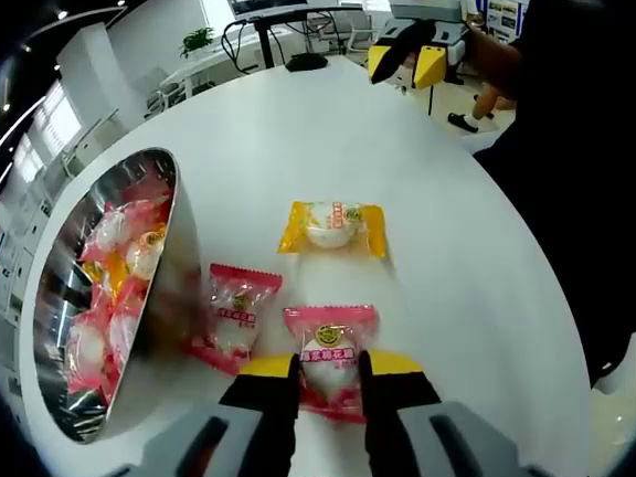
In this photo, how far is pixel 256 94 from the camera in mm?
378

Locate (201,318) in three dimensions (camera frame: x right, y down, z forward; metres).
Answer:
(-0.072, 0.049, 0.125)

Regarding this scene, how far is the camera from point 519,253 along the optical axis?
0.439 ft

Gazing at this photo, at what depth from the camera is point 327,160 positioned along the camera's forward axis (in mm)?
220

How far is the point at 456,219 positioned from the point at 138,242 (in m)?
0.235

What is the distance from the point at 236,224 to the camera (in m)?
0.191

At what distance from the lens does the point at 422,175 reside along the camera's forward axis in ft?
0.632

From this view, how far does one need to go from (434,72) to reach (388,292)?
170mm

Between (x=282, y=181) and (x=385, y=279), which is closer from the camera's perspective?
(x=385, y=279)

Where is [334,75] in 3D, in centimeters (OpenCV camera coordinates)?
(2.7, -32.4, 38.1)

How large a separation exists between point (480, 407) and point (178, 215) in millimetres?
190

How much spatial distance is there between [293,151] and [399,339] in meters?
0.205

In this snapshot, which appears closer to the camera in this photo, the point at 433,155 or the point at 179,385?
the point at 179,385

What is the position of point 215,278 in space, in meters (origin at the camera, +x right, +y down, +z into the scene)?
(-0.069, 0.027, 0.145)

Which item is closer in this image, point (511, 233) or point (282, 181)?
point (511, 233)

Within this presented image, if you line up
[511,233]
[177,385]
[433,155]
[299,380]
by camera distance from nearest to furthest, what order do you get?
[299,380], [177,385], [511,233], [433,155]

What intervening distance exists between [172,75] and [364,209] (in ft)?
7.453

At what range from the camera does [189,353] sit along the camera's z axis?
0.126m

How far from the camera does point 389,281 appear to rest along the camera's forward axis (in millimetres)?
144

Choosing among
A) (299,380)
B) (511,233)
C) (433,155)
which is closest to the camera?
(299,380)

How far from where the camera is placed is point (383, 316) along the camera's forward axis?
13.2 centimetres

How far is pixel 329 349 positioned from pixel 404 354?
47mm

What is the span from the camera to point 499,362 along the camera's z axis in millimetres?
97
